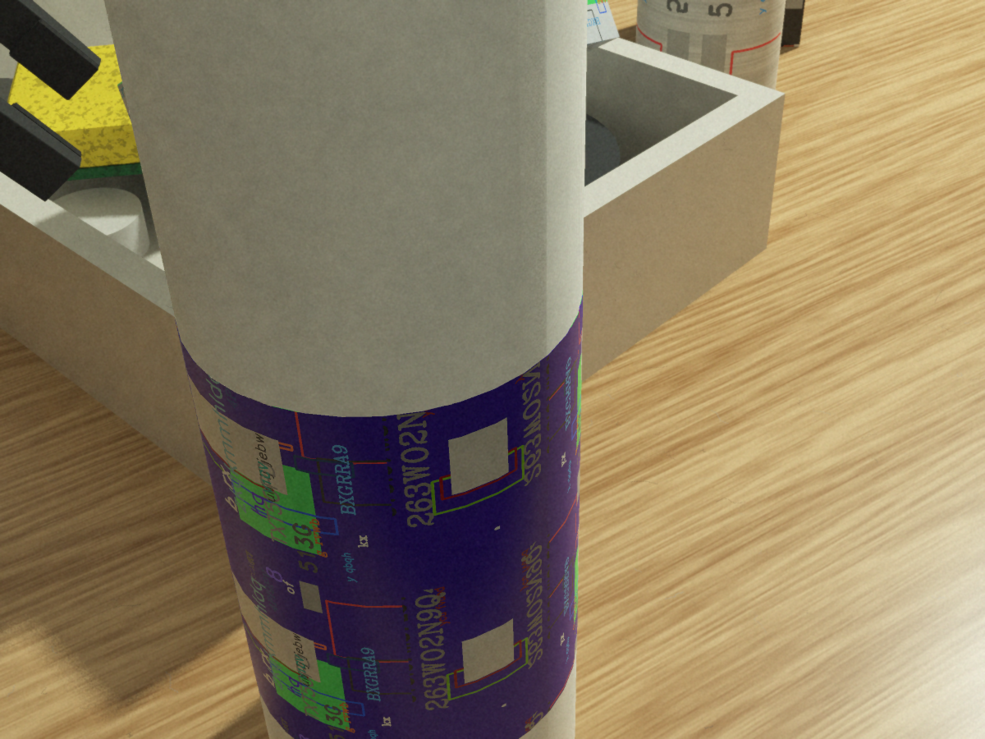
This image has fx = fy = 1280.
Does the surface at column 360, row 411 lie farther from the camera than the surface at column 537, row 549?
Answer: No.
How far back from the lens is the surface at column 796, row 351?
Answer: Approx. 51.0 cm.
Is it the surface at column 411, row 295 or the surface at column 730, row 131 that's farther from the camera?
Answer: The surface at column 730, row 131.
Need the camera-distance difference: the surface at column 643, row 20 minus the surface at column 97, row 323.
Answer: Approx. 18.3 cm.
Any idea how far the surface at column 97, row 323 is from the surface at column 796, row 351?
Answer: Approx. 26.8 cm.
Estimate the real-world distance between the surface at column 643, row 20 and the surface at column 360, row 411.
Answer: Approx. 45.2 cm.
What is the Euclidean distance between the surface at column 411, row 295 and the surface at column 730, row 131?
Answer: Approx. 30.6 cm.
